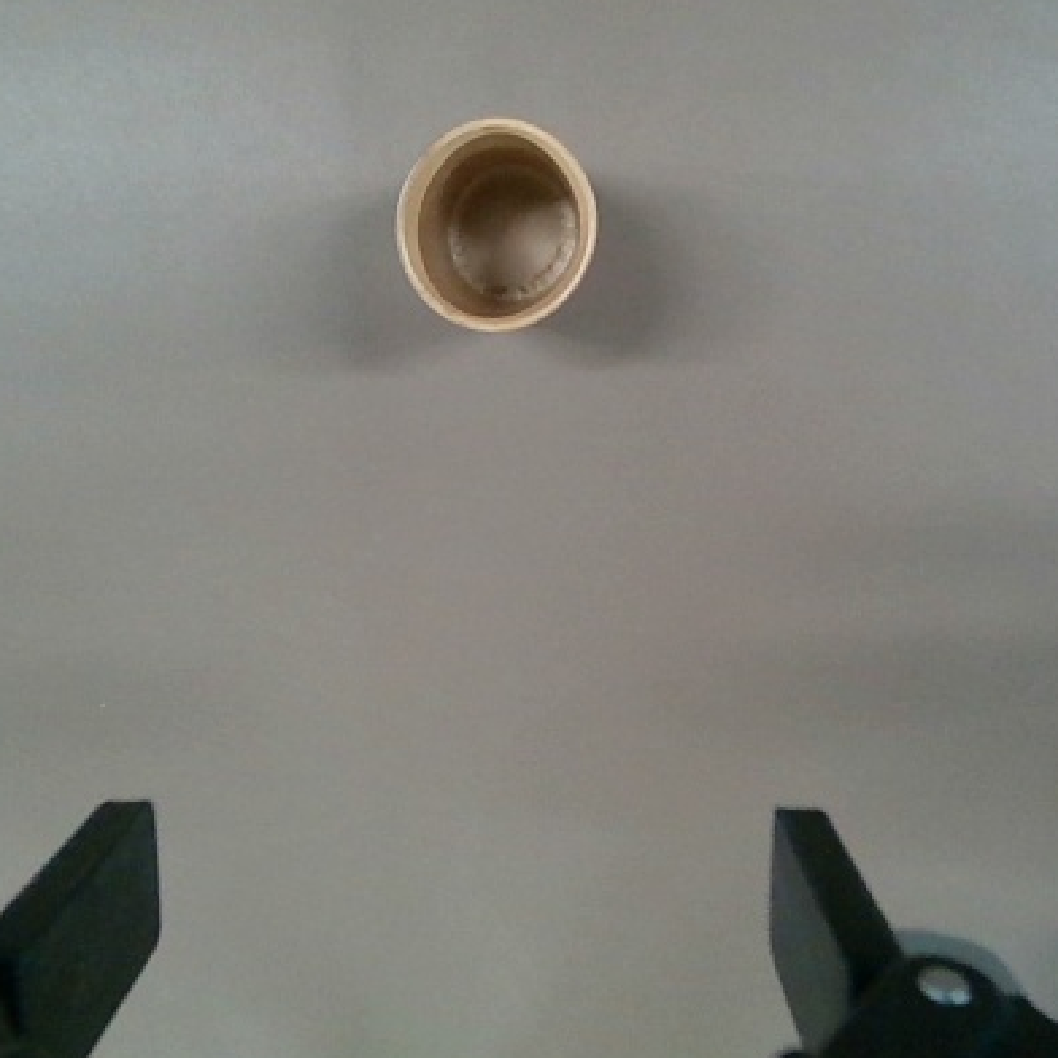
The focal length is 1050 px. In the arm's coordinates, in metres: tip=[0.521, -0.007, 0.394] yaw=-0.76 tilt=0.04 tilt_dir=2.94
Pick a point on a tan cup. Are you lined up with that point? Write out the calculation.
Tan cup: at (497, 203)
Spot straight below the gripper: (542, 460)
Gap right in the image ~ -0.020 m
Gap up in the image ~ 0.131 m
Image right, in the arm's axes = (cos(yaw), sin(yaw)) = (cos(-0.76), sin(-0.76)) = (0.725, -0.689)
Image up, in the arm's axes = (-sin(yaw), cos(yaw)) = (0.689, 0.725)
Move = gap right * image right + gap up * image up = -0.020 * (0.725, -0.689) + 0.131 * (0.689, 0.725) = (0.076, 0.109) m
New position = tip + move = (0.521, -0.007) + (0.076, 0.109) = (0.597, 0.102) m
Distance to move = sqrt(0.076**2 + 0.109**2) = 0.133 m
Lined up (within 0.02 m)? 0.133 >= 0.02, so no
